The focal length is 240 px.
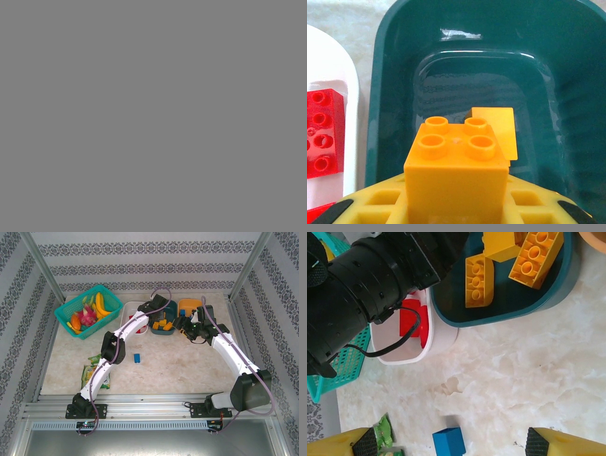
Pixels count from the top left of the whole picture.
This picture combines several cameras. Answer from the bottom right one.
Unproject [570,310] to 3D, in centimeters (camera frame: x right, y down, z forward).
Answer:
(11.6, -3.4, 24.3)

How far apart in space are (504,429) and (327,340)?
9.25 inches

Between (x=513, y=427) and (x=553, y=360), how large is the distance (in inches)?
3.87

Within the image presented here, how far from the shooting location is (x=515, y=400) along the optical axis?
29.0 centimetres

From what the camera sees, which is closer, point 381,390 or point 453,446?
point 453,446

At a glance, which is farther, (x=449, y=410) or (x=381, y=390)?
(x=381, y=390)

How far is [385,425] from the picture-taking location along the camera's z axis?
0.50m

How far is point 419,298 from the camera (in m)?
0.40

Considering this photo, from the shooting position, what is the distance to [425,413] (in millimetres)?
412

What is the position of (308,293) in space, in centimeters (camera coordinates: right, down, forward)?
(-9.8, -3.4, 15.3)

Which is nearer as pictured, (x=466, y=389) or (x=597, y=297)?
(x=597, y=297)

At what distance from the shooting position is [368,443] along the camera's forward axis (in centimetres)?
8.4

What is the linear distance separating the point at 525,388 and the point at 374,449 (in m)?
0.22

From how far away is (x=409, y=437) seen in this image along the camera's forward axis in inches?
17.66

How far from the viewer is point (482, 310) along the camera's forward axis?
0.998ft

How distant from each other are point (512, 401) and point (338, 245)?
416 mm

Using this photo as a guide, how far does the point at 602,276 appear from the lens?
22.3cm
